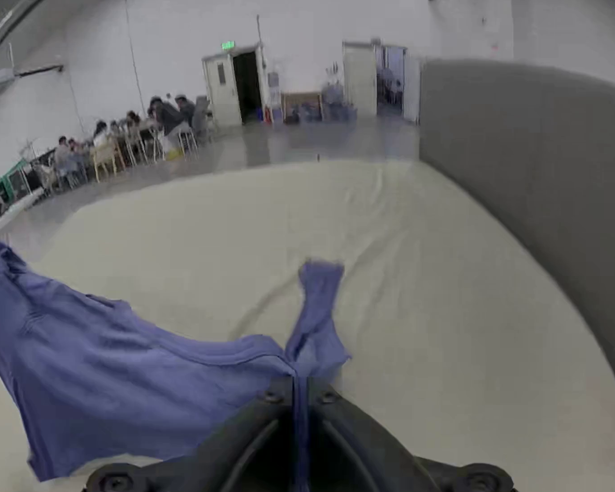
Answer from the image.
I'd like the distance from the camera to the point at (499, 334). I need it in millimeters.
360 millimeters.

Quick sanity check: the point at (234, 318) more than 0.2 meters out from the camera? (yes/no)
Yes.

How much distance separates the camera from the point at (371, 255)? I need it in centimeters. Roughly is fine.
56 centimeters.

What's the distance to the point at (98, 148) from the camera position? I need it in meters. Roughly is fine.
3.71 meters.

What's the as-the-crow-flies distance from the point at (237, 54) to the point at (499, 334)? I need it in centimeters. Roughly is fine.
760 centimeters.

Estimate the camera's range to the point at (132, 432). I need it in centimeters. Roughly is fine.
19 centimeters.

